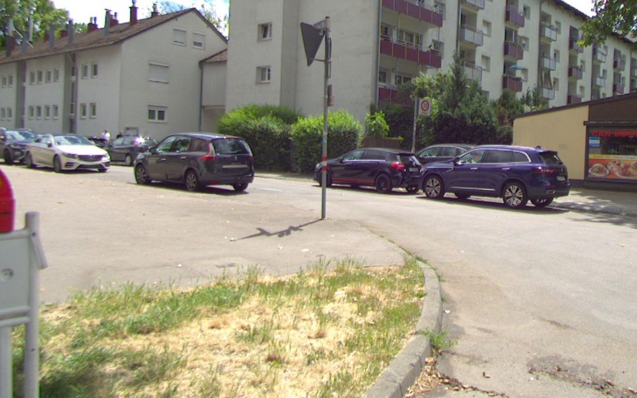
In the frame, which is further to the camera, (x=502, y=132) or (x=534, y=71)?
(x=534, y=71)

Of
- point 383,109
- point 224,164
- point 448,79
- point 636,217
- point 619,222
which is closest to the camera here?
point 619,222

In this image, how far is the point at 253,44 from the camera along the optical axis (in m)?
40.0

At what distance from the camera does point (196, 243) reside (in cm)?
837

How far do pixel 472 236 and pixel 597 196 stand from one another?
10.8 m

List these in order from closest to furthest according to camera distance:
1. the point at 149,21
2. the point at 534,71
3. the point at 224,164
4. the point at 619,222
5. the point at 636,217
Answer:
the point at 619,222 → the point at 636,217 → the point at 224,164 → the point at 149,21 → the point at 534,71

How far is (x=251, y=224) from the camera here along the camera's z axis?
1024 cm

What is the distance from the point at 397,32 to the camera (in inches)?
1484

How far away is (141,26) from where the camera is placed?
138 feet

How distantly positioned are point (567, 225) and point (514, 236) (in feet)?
7.82

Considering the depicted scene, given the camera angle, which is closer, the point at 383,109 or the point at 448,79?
the point at 448,79

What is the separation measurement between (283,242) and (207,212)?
3039 mm

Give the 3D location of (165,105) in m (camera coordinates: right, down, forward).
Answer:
(-10.87, -6.53, 43.62)

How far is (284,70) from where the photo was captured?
3831cm

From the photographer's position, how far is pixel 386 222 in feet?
38.5

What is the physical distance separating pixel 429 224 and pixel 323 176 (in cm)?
1006

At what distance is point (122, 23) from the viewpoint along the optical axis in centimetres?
4957

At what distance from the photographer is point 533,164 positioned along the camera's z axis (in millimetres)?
15589

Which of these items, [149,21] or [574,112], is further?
[149,21]

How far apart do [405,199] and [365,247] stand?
26.8ft

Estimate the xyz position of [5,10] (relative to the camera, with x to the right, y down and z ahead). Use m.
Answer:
(-37.12, -21.74, 73.55)

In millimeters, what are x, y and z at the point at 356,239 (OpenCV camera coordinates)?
(607, 607, 9408)

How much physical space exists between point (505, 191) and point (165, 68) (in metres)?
32.9
